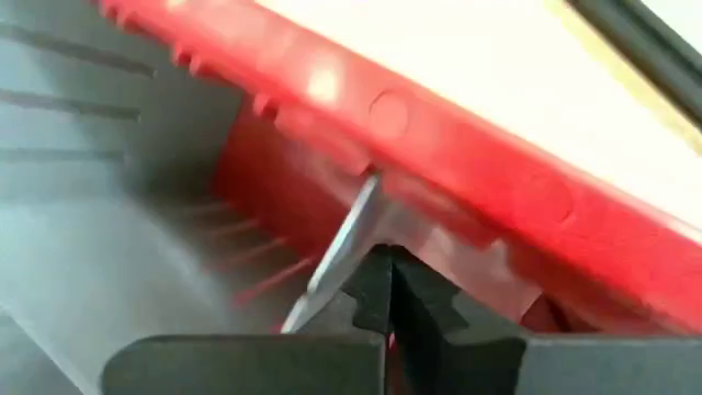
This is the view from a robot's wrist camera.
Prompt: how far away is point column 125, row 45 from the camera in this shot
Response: 20.2 cm or so.

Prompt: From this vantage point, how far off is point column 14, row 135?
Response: Its depth is about 18.5 cm.

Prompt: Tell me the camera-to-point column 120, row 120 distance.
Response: Estimated at 22.6 cm.

